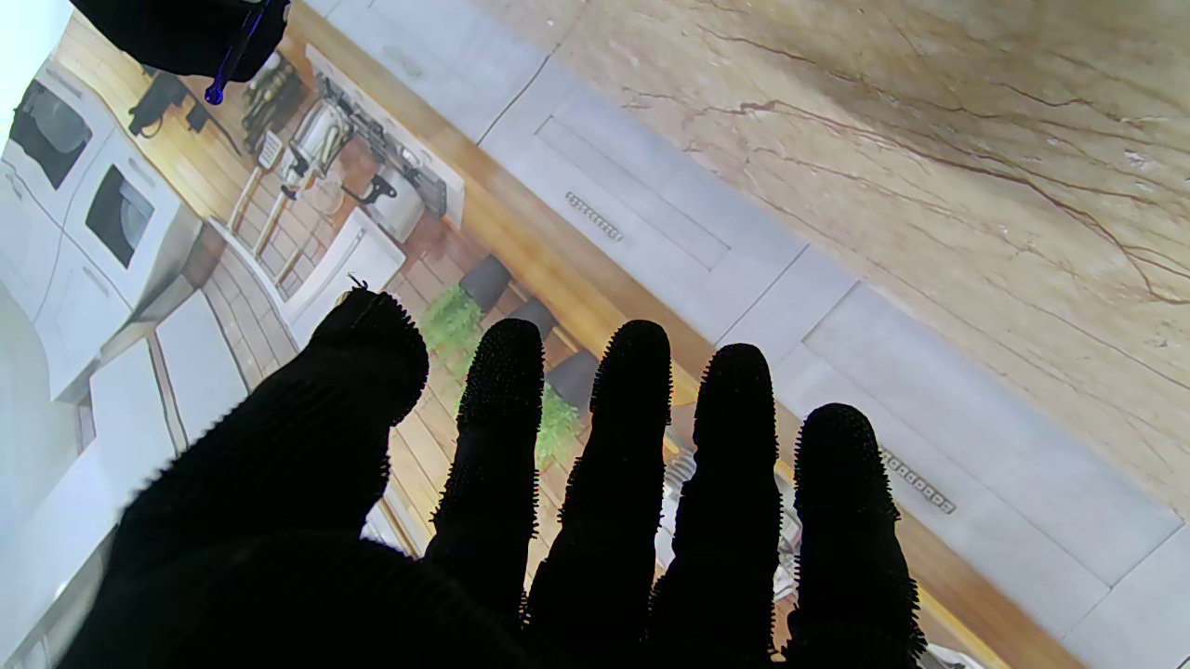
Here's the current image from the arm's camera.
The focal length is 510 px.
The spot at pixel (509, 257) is 0.187 m above the work surface.
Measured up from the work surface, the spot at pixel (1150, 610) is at 0.052 m.
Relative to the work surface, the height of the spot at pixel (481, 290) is 0.234 m.
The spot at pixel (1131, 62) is 0.000 m above the work surface.
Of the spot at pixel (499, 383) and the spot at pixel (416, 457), the spot at pixel (499, 383) is lower.
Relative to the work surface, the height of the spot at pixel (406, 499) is 0.429 m.
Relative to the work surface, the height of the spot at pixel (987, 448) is 0.037 m.
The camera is 0.110 m above the work surface.
